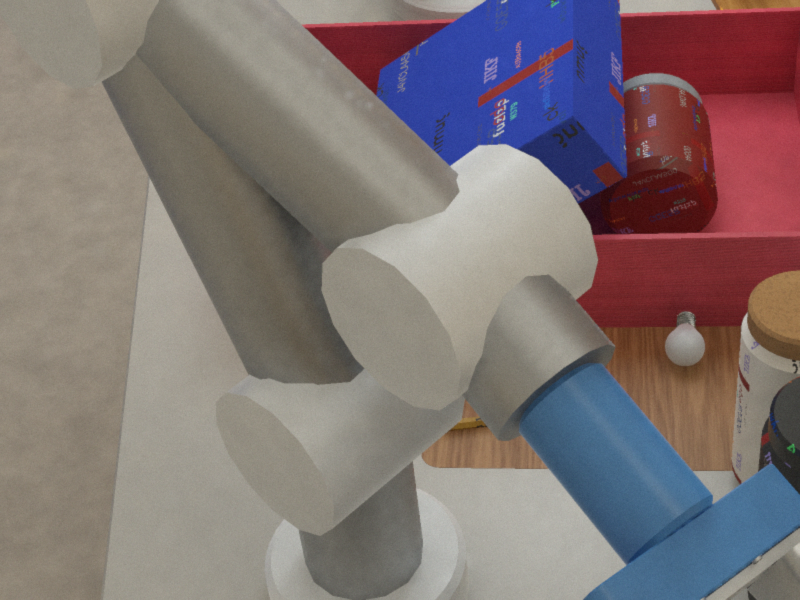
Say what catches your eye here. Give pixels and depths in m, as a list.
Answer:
- bulb [685, 341]: 0.965 m

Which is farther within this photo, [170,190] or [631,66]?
[631,66]

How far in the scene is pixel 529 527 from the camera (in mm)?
896

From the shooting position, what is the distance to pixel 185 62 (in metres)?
0.659

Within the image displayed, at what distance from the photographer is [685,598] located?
0.621 m

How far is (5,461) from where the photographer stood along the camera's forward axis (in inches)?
84.22

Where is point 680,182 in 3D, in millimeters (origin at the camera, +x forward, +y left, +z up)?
(1018, -184, 77)

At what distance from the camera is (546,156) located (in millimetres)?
956

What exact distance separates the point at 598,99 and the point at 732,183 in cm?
17.2

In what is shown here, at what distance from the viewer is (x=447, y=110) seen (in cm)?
105.2

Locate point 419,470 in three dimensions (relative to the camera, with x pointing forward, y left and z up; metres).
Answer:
(0.937, -0.012, -0.103)

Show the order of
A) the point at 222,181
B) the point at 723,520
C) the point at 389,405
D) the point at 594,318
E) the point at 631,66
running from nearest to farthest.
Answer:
the point at 723,520 → the point at 222,181 → the point at 389,405 → the point at 594,318 → the point at 631,66

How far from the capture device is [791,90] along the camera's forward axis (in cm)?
118.1

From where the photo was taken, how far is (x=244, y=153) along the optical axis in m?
0.672

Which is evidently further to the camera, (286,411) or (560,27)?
(560,27)

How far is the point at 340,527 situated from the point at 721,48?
0.552 metres

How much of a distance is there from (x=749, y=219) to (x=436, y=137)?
0.745 feet

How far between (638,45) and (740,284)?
0.262 metres
